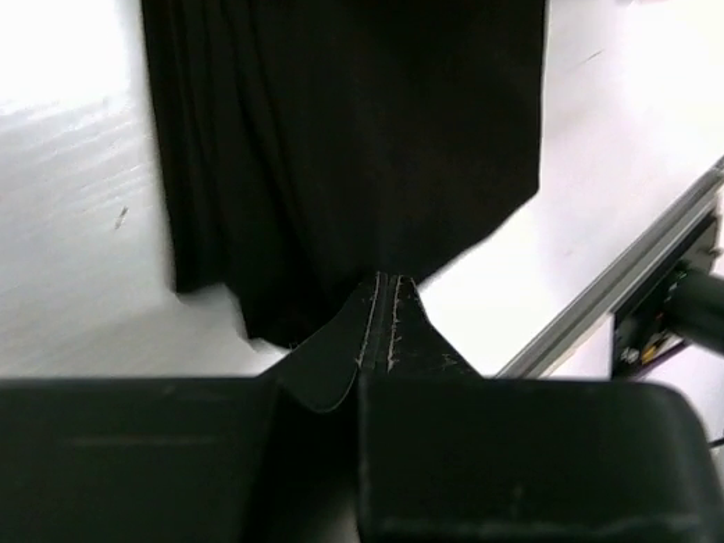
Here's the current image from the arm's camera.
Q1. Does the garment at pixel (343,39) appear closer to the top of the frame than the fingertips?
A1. Yes.

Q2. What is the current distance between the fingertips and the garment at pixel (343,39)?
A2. About 8.4 cm from the garment at pixel (343,39).

